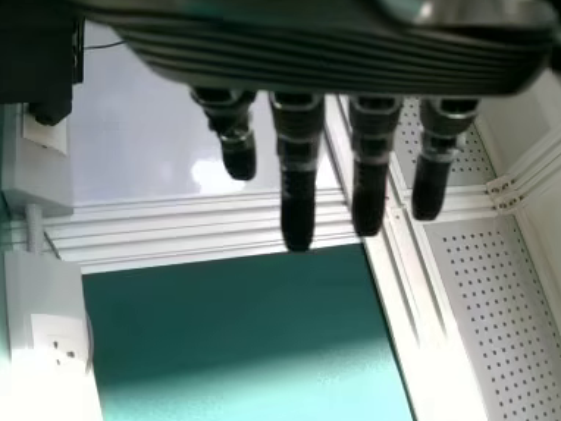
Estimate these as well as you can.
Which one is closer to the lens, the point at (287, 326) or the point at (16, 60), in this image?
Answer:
point at (16, 60)
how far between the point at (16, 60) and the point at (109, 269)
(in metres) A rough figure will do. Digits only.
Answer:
0.34
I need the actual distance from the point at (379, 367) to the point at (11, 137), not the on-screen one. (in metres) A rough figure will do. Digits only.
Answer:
0.54
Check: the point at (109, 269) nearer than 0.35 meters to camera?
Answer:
nope
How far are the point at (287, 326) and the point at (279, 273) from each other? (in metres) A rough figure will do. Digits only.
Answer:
0.07
